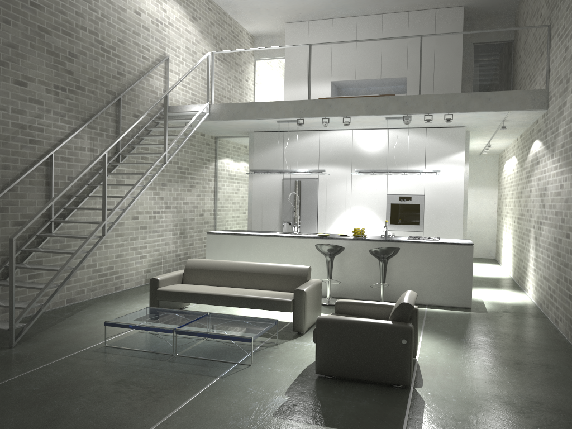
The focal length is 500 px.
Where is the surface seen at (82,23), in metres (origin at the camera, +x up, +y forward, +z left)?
(2.78, 7.20, 2.95)

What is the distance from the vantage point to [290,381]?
4290 millimetres

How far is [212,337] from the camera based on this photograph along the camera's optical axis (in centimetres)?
477

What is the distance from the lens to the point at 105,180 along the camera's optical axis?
6.37 meters

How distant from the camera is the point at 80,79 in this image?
717 cm

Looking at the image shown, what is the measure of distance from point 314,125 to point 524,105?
3.65 meters

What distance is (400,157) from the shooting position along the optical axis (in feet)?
31.2

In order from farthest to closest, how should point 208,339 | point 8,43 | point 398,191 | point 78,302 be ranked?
point 398,191 > point 78,302 > point 8,43 > point 208,339

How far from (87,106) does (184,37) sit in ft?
11.1

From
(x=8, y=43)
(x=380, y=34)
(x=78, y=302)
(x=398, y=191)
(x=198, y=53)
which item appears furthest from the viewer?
(x=380, y=34)

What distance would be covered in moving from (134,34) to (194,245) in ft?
14.3

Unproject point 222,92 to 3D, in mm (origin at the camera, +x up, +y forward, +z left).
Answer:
(2874, 11666, 1506)

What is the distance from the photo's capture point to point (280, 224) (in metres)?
10.3

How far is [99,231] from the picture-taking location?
25.2 feet

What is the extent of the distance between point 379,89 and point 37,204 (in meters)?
8.77

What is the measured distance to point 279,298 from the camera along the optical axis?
19.1 feet

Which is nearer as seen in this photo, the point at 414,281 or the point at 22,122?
the point at 22,122

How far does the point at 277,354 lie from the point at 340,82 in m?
8.62

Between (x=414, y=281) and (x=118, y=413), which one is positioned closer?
(x=118, y=413)

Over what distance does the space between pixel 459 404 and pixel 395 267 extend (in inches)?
154

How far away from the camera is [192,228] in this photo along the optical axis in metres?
10.5

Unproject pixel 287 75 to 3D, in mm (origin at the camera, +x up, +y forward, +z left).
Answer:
(3485, 12386, -49)

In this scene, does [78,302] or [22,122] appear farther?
[78,302]
